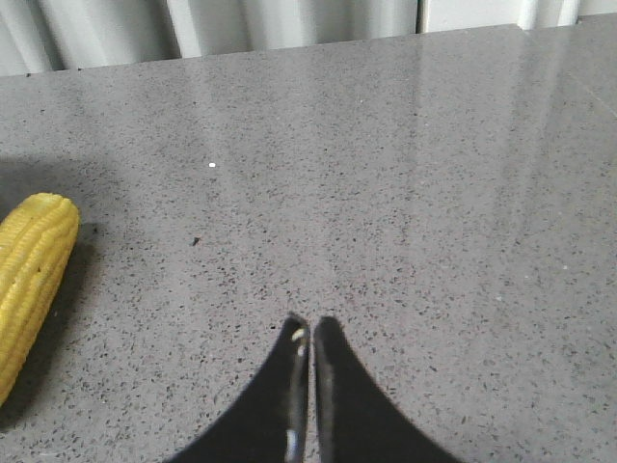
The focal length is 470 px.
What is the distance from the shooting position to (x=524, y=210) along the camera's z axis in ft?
1.058

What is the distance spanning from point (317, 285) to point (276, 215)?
2.97 inches

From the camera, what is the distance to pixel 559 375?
0.230m

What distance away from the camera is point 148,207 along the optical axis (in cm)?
35.9

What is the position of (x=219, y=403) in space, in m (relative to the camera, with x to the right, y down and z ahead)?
(-0.046, 0.089, 0.232)

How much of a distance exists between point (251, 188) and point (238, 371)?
160 mm

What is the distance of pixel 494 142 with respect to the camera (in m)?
0.390

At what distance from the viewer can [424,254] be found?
299 millimetres

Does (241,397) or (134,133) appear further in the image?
(134,133)

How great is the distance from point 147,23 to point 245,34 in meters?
0.118

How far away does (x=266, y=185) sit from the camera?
1.210 ft

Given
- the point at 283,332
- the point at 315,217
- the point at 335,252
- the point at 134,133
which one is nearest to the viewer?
the point at 283,332

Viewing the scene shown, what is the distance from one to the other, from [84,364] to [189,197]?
0.147 metres

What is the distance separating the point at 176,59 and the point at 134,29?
0.062 meters

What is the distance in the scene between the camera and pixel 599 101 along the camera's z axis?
0.426 meters

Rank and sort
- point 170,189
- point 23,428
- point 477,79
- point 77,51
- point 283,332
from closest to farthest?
point 283,332, point 23,428, point 170,189, point 477,79, point 77,51

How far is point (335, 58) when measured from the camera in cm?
54.9

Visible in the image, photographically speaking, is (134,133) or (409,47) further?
(409,47)

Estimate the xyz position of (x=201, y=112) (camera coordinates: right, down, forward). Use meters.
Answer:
(-0.111, -0.109, 0.472)

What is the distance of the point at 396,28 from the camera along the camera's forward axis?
588 mm

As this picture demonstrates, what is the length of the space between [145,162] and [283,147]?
12.0cm

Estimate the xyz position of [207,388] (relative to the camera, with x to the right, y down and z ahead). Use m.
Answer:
(-0.053, 0.084, 0.239)

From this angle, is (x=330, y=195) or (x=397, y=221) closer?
(x=397, y=221)
